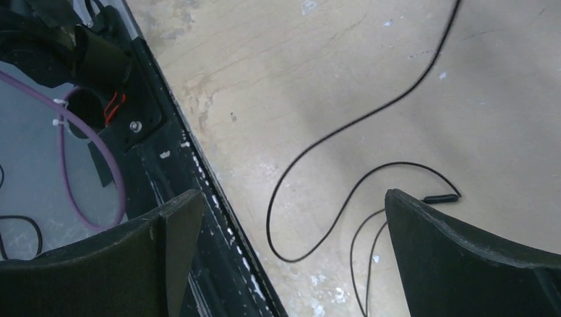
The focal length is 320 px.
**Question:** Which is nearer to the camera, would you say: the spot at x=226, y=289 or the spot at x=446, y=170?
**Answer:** spot at x=446, y=170

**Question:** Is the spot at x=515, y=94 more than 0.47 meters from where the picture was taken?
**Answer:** Nope.

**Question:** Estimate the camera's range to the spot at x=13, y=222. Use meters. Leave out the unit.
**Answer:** 0.443

